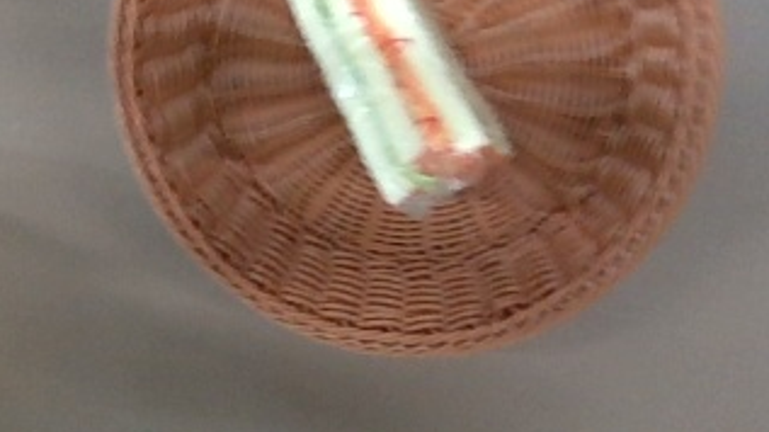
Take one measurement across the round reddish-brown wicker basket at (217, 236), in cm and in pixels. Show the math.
Real size ~ 28.9 cm
Edges: (118, 93), (716, 8)
Size in the image = sqrt((716 - 118)**2 + (93 - 8)**2) = 604 px
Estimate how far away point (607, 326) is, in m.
0.550
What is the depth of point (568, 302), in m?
0.487
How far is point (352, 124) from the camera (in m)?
0.416
